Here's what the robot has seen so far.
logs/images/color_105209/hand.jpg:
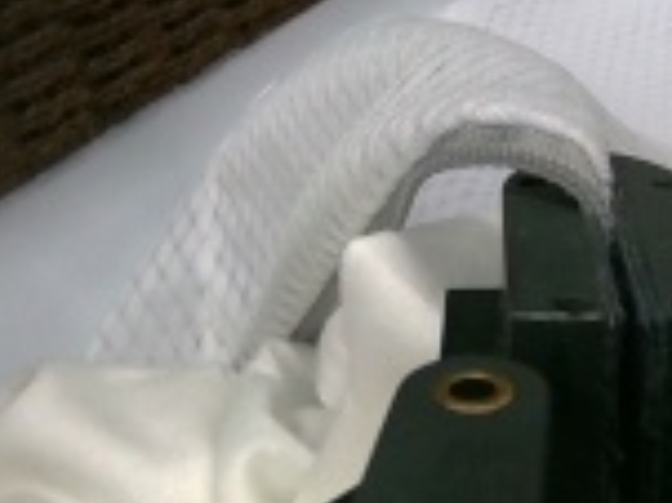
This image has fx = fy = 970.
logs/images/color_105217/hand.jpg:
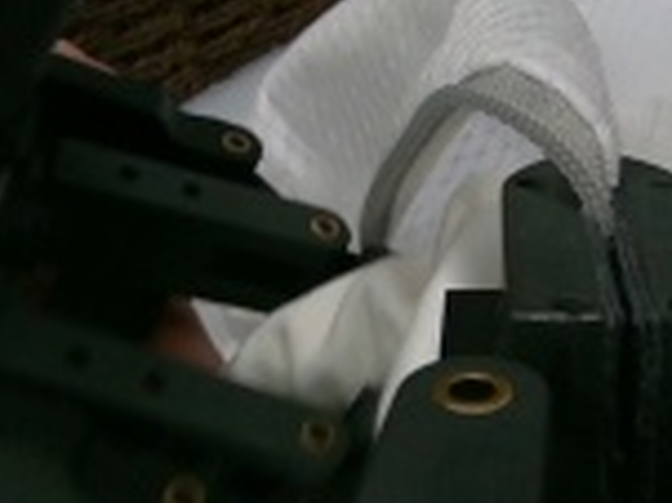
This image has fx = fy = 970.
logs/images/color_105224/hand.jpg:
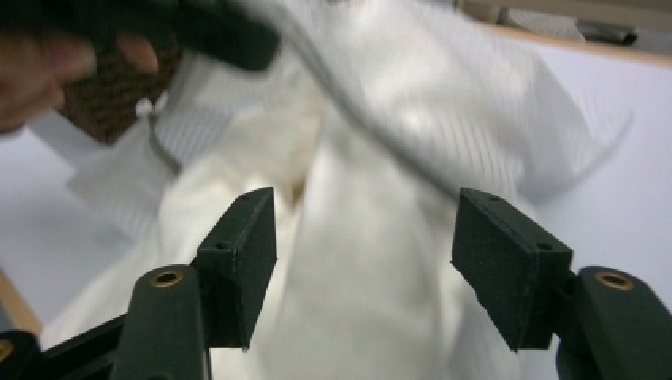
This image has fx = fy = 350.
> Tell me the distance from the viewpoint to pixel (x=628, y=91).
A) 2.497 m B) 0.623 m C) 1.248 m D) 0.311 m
D
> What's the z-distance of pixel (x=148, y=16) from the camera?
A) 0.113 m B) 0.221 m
A
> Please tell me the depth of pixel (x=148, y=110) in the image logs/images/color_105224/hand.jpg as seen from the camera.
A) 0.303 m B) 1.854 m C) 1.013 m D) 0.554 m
A
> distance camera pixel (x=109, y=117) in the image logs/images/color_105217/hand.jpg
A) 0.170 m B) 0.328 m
A
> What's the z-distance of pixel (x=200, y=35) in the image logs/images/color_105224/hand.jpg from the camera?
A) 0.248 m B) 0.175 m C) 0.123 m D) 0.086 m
C
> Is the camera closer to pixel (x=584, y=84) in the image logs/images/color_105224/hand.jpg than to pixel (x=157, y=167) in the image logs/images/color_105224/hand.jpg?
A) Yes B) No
B
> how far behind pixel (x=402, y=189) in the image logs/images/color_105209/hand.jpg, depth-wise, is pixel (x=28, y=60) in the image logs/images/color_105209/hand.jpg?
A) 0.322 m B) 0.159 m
B
